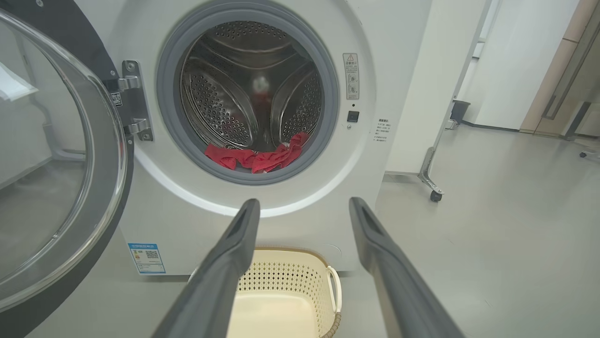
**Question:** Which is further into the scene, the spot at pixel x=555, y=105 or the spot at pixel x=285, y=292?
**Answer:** As for the spot at pixel x=555, y=105 and the spot at pixel x=285, y=292, the farther away is the spot at pixel x=555, y=105.

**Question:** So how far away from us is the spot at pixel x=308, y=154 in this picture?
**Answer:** In camera coordinates, the spot at pixel x=308, y=154 has a depth of 48 cm.

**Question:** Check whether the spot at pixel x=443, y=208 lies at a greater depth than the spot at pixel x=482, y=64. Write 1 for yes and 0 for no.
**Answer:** 0

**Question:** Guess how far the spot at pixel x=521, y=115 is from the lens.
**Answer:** The spot at pixel x=521, y=115 sits 302 cm from the camera.

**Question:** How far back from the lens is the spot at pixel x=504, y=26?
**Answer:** The spot at pixel x=504, y=26 is at a depth of 269 cm.

